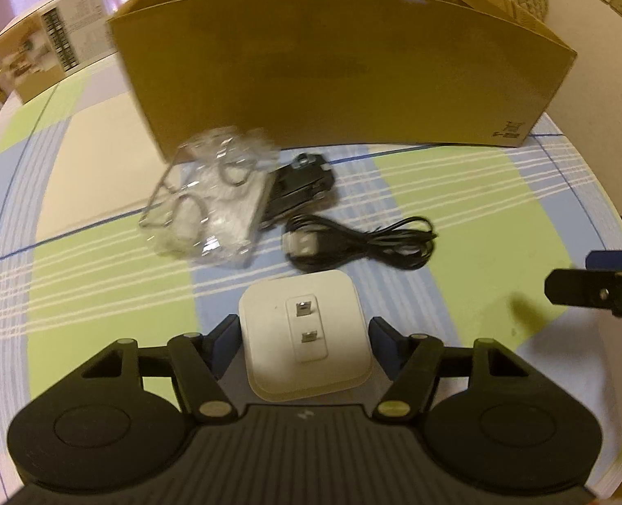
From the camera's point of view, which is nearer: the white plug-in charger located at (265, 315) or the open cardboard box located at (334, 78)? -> The white plug-in charger
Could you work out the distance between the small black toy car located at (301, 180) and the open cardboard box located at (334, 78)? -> Roughly 6.8 centimeters
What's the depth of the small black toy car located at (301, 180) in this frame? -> Roughly 18.5 centimeters
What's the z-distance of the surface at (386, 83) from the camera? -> Roughly 17.2 centimeters
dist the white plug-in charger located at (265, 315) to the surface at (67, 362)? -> Roughly 14.7 centimeters
